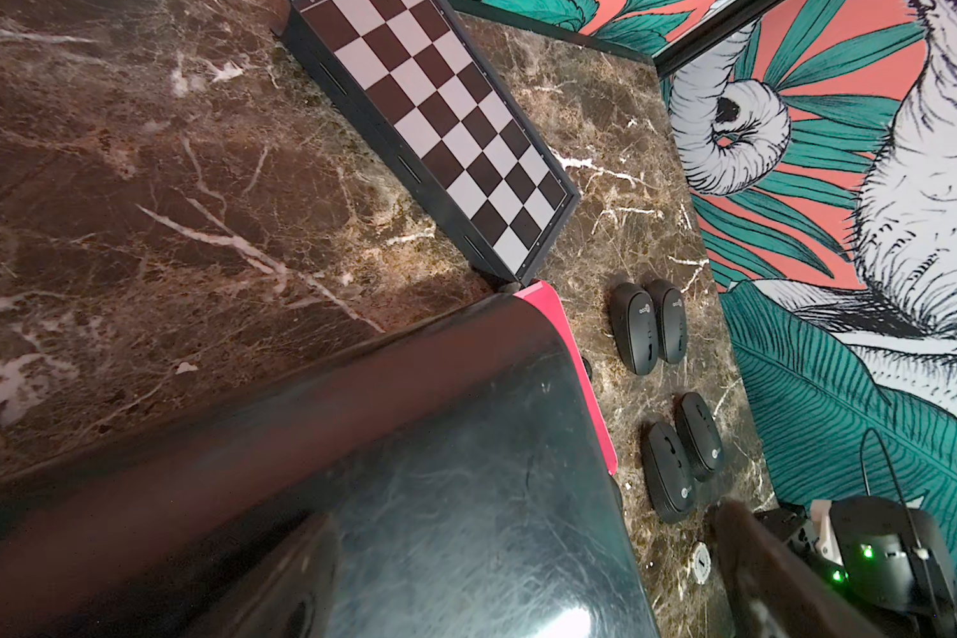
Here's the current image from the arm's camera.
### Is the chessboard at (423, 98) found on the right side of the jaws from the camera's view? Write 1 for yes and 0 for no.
0

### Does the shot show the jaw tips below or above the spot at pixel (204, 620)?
Above.

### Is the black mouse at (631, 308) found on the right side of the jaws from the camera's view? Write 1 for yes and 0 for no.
1

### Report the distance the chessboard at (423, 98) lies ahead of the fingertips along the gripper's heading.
Roughly 28.8 centimetres.

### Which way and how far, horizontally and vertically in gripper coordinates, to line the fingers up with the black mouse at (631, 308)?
11.2 centimetres right, 13.1 centimetres down.

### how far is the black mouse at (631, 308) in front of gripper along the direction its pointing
Roughly 33.2 centimetres.

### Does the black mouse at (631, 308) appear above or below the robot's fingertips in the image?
Above.

